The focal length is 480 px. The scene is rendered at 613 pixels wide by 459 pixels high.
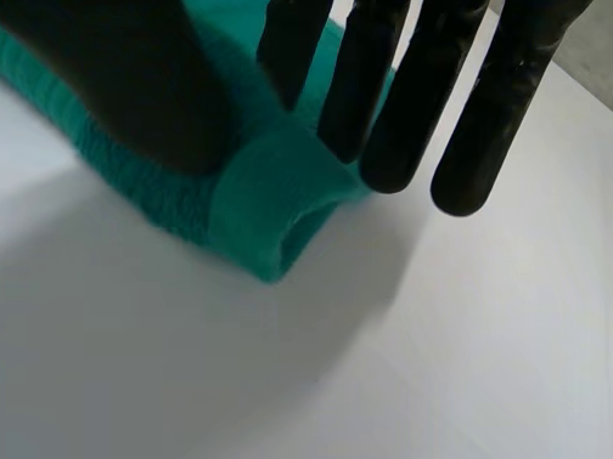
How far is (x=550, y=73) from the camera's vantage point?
0.51 m

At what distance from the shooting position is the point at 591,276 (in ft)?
0.81

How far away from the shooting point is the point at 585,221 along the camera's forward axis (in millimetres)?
282

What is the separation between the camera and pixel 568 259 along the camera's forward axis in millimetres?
244

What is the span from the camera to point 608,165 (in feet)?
1.28

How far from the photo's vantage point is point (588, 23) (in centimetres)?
52.2

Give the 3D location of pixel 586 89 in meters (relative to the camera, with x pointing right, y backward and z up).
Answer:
(0.335, -0.556, 0.168)

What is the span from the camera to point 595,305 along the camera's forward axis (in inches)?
9.22

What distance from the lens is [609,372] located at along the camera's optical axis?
21.1 cm

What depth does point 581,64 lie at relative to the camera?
54.6 centimetres
